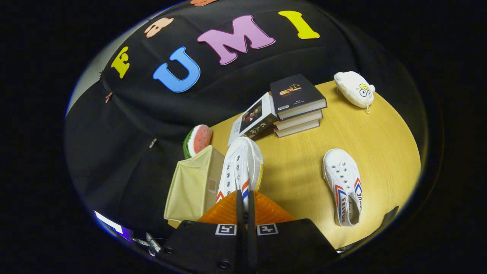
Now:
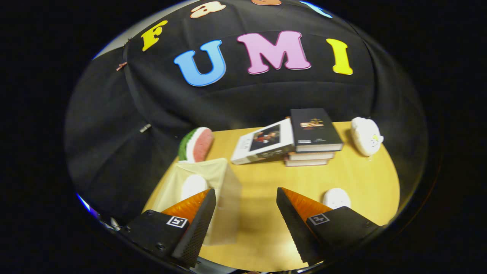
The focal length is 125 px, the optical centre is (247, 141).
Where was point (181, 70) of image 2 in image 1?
[163, 83]
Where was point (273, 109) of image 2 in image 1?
[259, 90]
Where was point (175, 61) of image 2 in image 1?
[154, 77]
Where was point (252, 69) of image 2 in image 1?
[223, 61]
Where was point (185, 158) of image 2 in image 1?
[189, 156]
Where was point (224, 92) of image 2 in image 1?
[207, 88]
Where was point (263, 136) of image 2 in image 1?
[249, 115]
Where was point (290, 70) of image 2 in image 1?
[257, 50]
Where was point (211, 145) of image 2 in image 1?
[211, 138]
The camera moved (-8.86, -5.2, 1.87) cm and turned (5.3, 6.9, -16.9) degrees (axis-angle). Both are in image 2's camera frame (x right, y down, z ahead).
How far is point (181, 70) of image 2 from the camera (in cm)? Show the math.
Same point in image 1: (163, 83)
Lens distortion: too large to triangulate
Estimated depth ≈ 61.1 cm
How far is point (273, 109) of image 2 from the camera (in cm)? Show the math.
Same point in image 1: (259, 90)
Lens distortion: too large to triangulate
Estimated depth ≈ 75.4 cm
